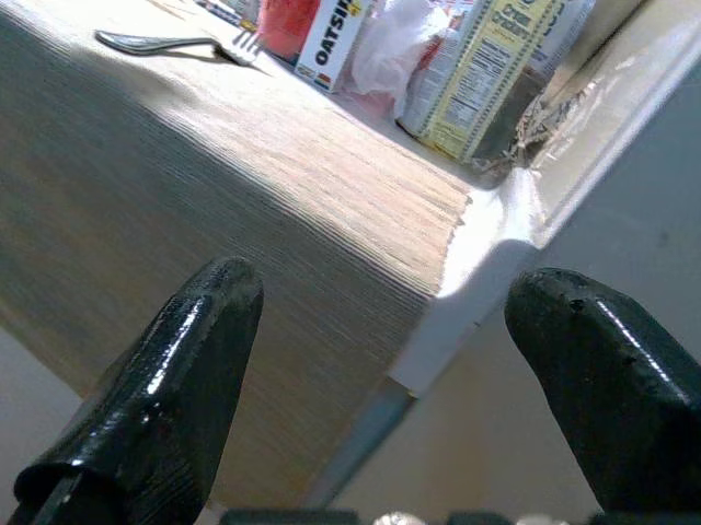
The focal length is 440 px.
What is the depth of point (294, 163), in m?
0.204
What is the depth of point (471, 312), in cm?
15.0
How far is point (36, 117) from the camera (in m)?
0.202
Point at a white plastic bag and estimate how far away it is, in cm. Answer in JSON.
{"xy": [395, 41], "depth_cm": 44.4}
